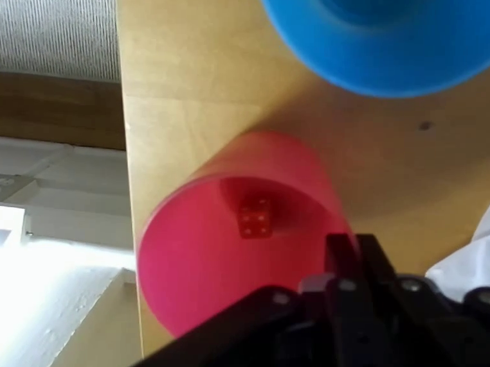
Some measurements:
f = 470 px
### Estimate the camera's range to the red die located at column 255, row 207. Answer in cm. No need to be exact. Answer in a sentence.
The distance between the lens and the red die located at column 255, row 207 is 23cm.

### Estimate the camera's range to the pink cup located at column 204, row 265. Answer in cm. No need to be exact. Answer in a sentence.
The distance between the lens and the pink cup located at column 204, row 265 is 21cm.

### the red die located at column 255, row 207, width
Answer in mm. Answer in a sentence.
The red die located at column 255, row 207 has a width of 16mm.

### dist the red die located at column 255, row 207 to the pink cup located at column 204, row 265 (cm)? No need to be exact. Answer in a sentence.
The distance of the red die located at column 255, row 207 from the pink cup located at column 204, row 265 is about 4cm.

